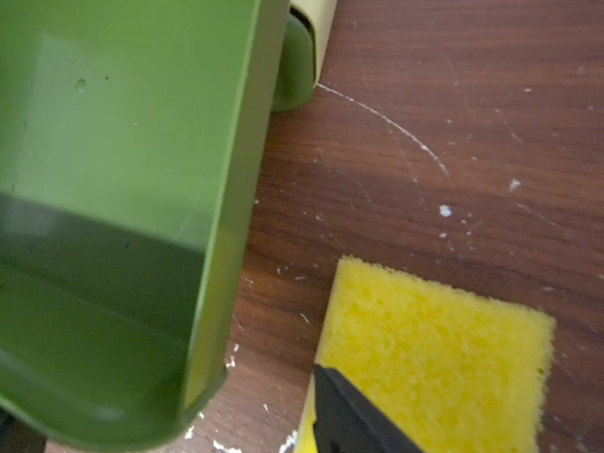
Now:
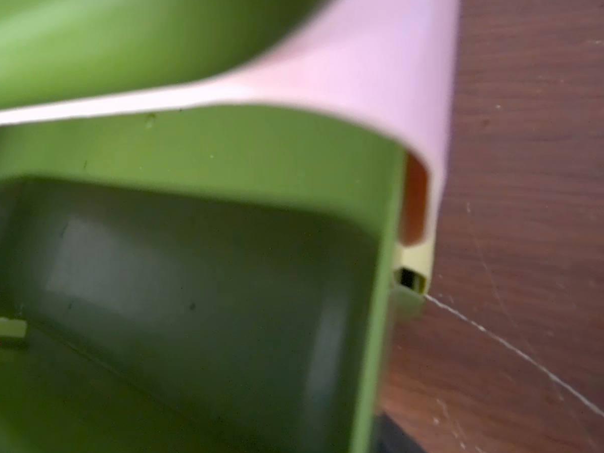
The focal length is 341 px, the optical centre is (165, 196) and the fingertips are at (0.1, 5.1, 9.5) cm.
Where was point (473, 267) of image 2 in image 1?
[352, 63]
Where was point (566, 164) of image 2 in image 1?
out of view
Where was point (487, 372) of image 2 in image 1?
[350, 125]
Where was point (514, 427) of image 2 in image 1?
[361, 153]
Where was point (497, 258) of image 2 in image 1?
[367, 55]
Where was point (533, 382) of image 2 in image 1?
[377, 126]
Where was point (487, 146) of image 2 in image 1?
out of view
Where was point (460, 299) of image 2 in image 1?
[341, 83]
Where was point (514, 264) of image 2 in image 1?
[376, 58]
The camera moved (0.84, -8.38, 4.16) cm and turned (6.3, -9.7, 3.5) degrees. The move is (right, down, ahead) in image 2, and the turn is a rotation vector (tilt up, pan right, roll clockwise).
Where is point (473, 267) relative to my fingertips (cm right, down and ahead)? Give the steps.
In image 1: (352, 63)
Lens distortion: small, but non-square pixels can throw off triangulation
Estimated depth ~ 13.6 cm
Right of the camera = (x - centre x) * depth / focal length = (473 - 165) * 13.6 / 341 = 12.3 cm
Down from the camera = (y - centre y) * depth / focal length = (267 - 196) * 13.6 / 341 = 2.8 cm
From the fingertips = (right, down, depth) - fingertips = (12.3, 2.8, 13.6) - (0.1, 5.1, 9.5) = (12.2, -2.3, 4.1) cm
If I closed now, would that point be between the fingertips? no
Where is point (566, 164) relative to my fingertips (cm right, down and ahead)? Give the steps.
In image 1: out of view, so can't triangulate
Estimated depth ~ 13.2 cm
Right of the camera ~ 15.7 cm
Down from the camera ~ -1.2 cm
From the fingertips = (right, down, depth) - fingertips = (15.7, -1.2, 13.2) - (0.1, 5.1, 9.5) = (15.6, -6.3, 3.7) cm
If I closed now, would that point be between the fingertips? no
